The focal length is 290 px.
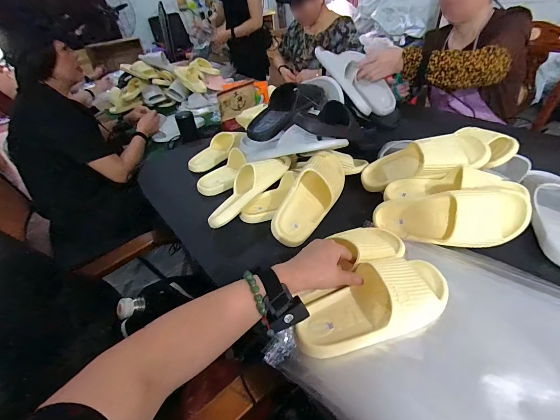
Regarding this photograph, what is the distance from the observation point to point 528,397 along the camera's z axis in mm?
347

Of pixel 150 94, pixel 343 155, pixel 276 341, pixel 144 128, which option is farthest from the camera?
pixel 150 94

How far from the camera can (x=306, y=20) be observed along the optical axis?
1.40m

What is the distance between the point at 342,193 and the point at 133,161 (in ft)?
2.94

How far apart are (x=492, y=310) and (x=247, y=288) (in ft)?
1.20

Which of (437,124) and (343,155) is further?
(437,124)

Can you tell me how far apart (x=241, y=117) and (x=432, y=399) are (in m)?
0.91

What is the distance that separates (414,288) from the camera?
0.42 metres

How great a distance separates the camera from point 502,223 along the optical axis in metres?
0.49

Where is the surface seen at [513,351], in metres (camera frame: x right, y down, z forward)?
(0.315, 0.190, 0.385)

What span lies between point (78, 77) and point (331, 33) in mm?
1177

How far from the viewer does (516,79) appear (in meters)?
0.99

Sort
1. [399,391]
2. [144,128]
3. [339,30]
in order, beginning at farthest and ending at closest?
[339,30] > [144,128] > [399,391]

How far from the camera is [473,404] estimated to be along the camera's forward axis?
13.63 inches

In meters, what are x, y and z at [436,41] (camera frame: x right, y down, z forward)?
(0.598, -0.642, 1.090)

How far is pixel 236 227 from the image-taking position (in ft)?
2.10

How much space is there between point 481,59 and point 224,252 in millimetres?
868

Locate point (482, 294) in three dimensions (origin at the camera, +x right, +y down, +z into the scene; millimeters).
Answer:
(315, 132, 444)

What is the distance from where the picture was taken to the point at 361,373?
39.4 centimetres

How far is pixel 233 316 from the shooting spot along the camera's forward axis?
1.144 ft

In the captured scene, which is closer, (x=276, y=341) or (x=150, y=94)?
(x=276, y=341)

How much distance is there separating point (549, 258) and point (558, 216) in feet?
0.37

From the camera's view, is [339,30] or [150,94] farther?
[150,94]
